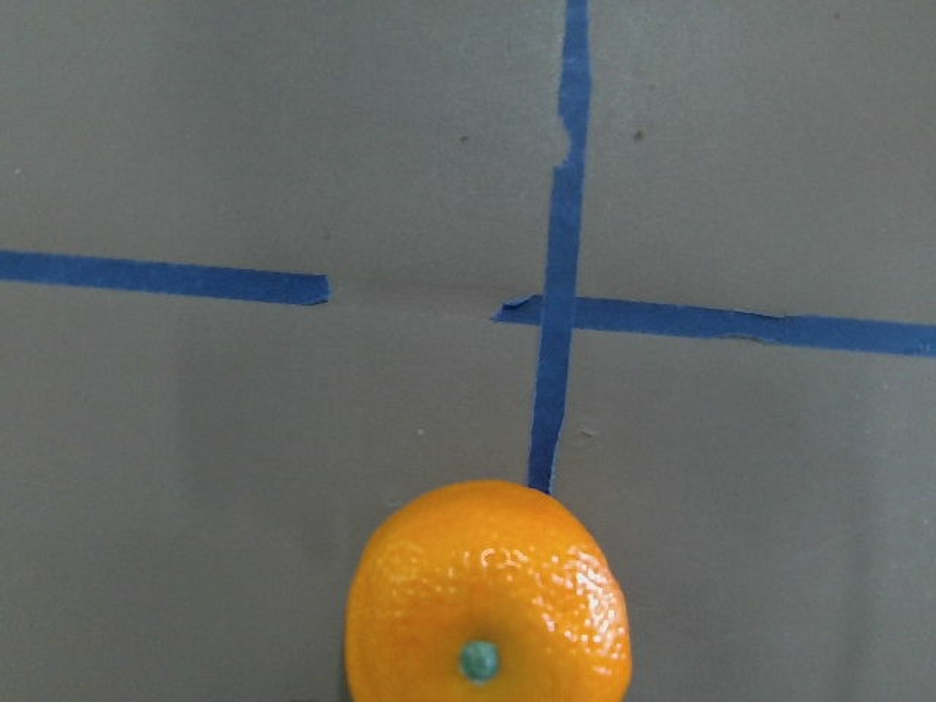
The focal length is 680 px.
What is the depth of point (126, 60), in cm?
21.9
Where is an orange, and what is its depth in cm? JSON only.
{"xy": [486, 598], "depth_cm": 15.4}
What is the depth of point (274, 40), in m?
0.22
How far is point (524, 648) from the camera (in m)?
0.15
